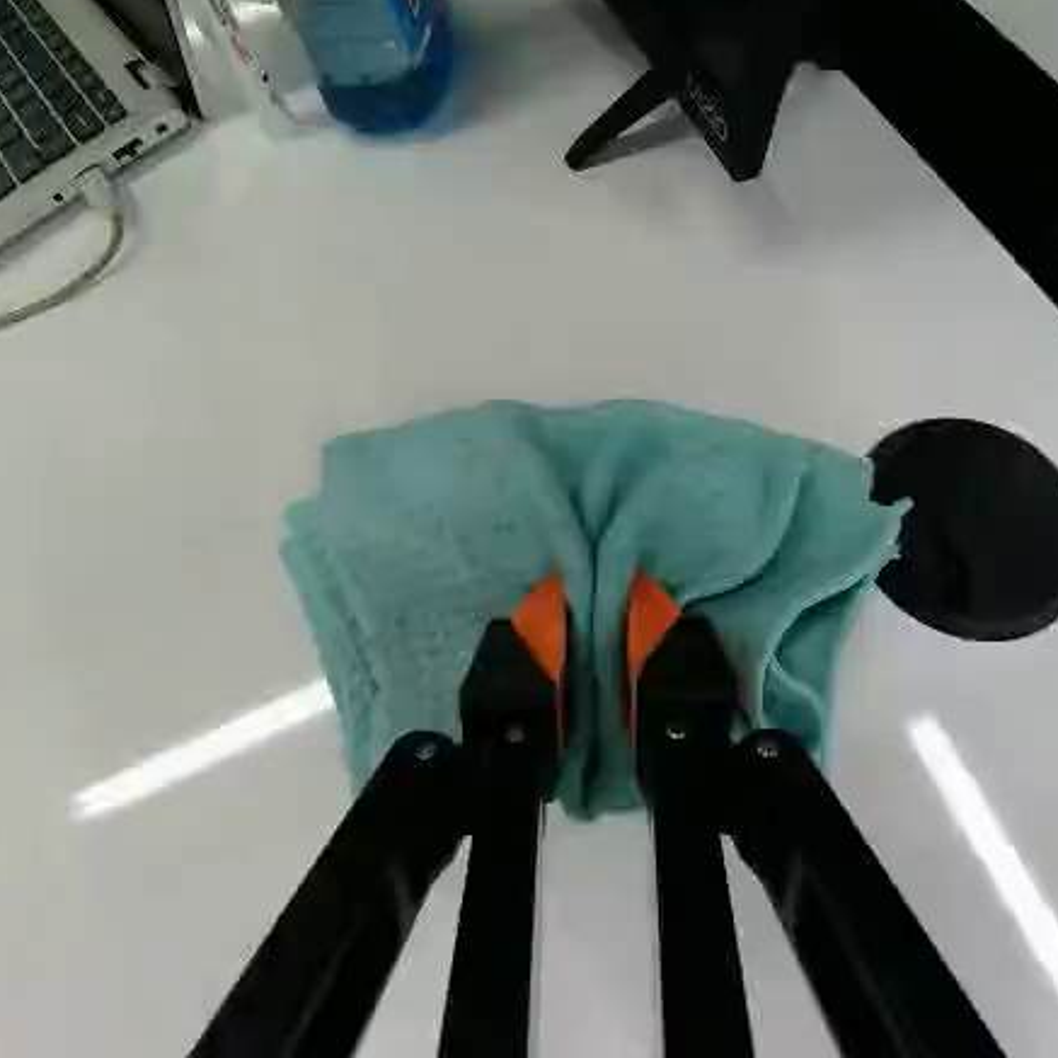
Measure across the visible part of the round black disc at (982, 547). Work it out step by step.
Real size ≈ 8.8 cm
Edges: (973, 421), (989, 640)
Size in pixels = sqrt((989 - 973)^2 + (640 - 421)^2) = 220 px
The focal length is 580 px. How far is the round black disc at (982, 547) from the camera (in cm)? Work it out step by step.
Distance from the camera = focal length * real size / size in pixels = 580 * 8.8 / 220 = 23.2 cm
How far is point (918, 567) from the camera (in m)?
0.22
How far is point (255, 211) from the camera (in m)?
0.29
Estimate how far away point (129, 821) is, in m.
0.20
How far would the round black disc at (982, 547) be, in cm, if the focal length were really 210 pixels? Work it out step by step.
Distance from the camera = focal length * real size / size in pixels = 210 * 8.8 / 220 = 8.4 cm
